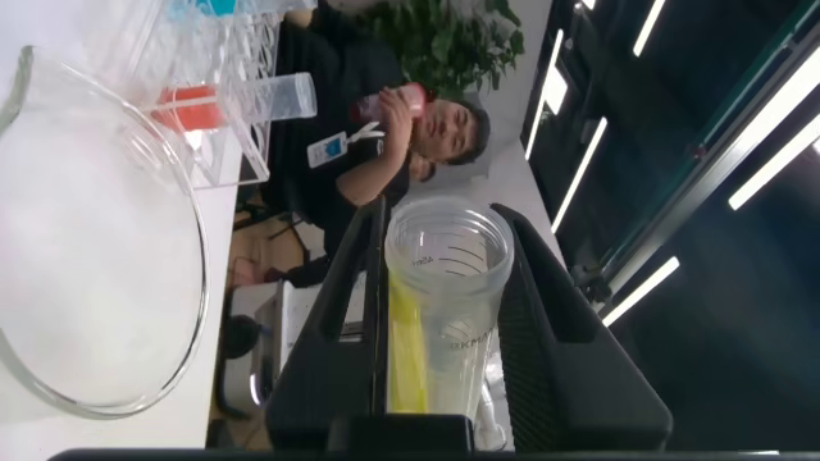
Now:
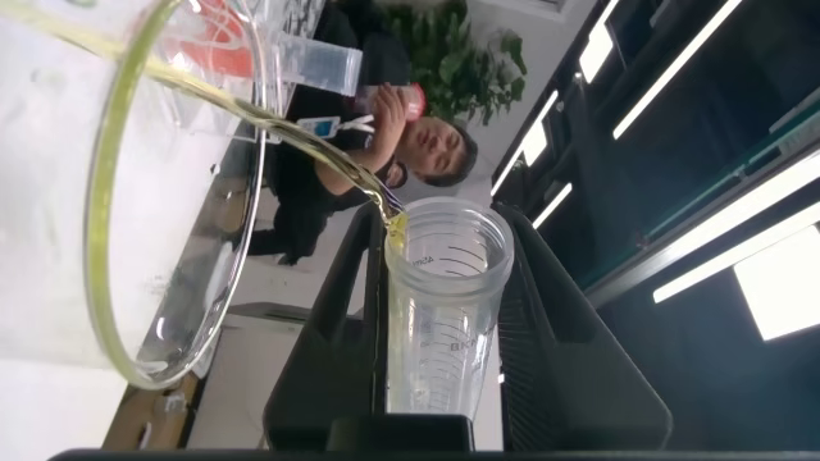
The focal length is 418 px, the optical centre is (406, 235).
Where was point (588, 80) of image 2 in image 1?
[590, 6]
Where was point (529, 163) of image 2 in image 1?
[556, 111]
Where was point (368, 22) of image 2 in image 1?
[344, 34]
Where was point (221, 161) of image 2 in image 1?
[233, 211]
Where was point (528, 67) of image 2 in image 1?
[520, 17]
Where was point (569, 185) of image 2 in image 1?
[603, 119]
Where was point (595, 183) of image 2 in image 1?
[630, 109]
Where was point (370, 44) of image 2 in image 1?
[351, 54]
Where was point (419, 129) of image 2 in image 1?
[426, 120]
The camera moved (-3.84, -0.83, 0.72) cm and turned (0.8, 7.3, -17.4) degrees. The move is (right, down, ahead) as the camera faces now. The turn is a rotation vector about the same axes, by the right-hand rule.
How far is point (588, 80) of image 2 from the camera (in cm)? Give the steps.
Same point in image 1: (590, 6)
Lens distortion: small
Corrected for the turn = (590, 6) rotated by (-0.8, -7.3, 17.4) degrees = (584, 79)
Parallax in x = 584 - 588 = -4 px, too small to triangulate
Estimated depth ≈ 481.6 cm
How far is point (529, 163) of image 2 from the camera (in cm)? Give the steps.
Same point in image 1: (556, 111)
Lens distortion: small
Corrected for the turn = (556, 111) rotated by (-0.8, -7.3, 17.4) degrees = (526, 163)
Parallax in x = 526 - 529 = -3 px, too small to triangulate
Estimated depth ≈ 624.1 cm
